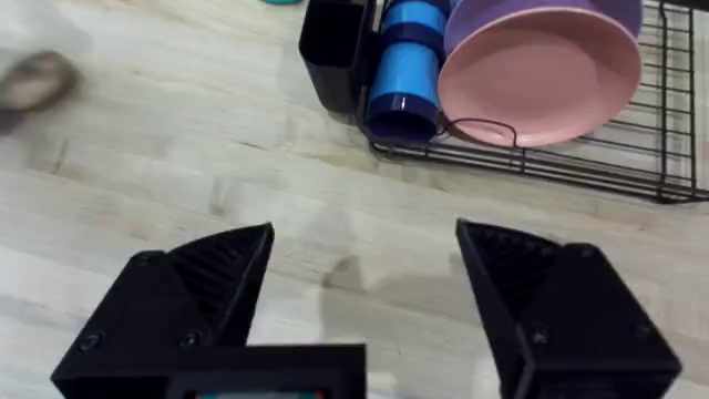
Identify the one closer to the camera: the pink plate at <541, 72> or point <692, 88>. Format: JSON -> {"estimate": "pink plate at <541, 72>"}
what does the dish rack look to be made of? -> Dark metal wire
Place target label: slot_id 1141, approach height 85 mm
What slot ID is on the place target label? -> The slot ID is 1141.
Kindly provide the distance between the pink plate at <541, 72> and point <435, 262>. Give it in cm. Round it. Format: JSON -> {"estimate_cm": 22}
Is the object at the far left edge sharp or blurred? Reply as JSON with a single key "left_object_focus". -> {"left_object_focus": "blurred"}
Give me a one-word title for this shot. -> Dishes
